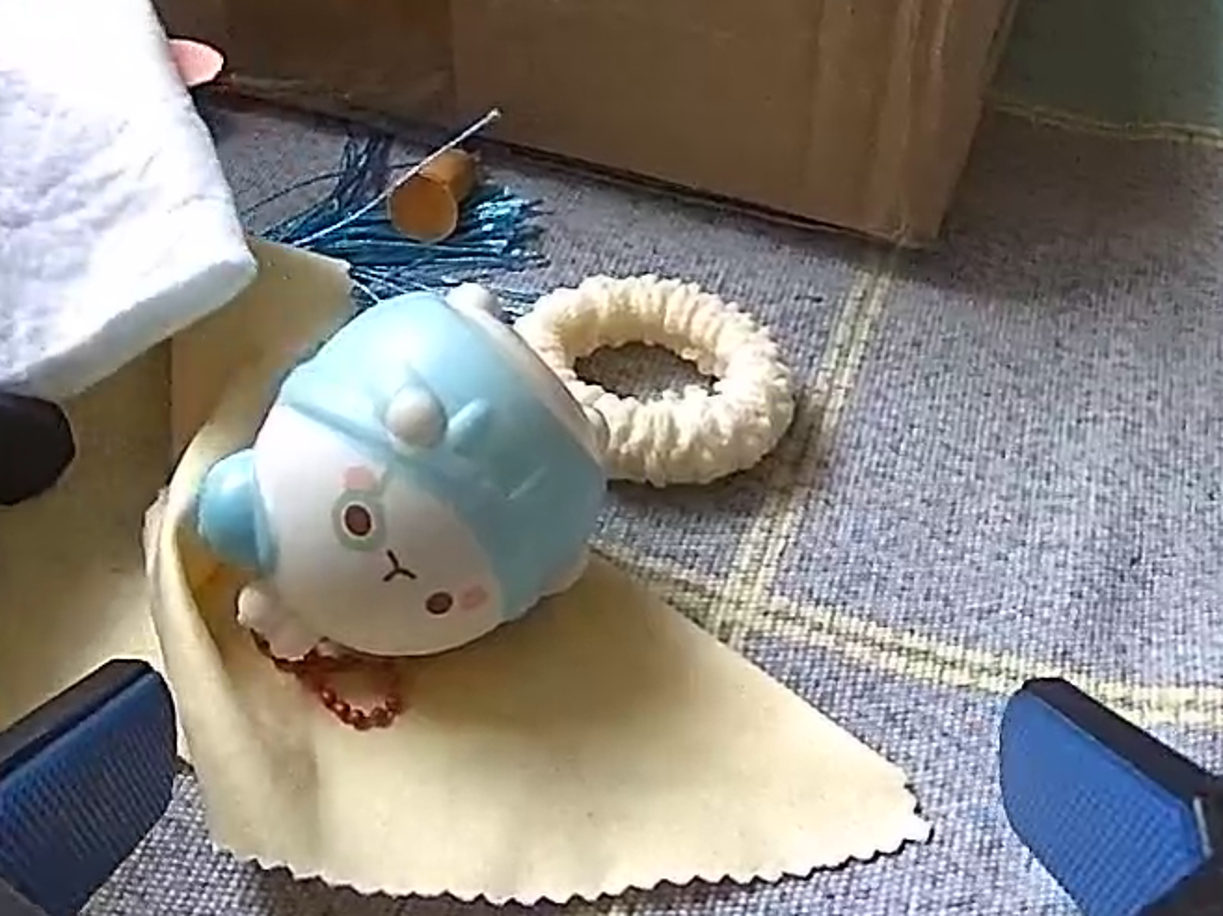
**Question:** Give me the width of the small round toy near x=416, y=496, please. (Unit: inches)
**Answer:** About 2.0 inches

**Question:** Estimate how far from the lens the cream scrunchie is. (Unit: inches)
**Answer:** About 8.4 inches

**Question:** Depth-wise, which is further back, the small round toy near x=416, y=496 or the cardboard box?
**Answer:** The cardboard box

